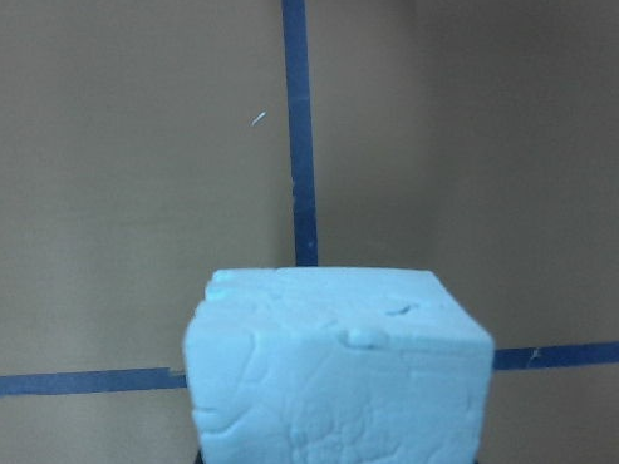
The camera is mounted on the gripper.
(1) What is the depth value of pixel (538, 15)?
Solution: Approximately 0.256 m
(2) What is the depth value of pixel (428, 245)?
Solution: Approximately 0.262 m
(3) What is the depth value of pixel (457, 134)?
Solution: Approximately 0.259 m
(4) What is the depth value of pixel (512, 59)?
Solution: Approximately 0.257 m
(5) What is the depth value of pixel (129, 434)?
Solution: Approximately 0.263 m
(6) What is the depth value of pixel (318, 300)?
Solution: Approximately 0.132 m
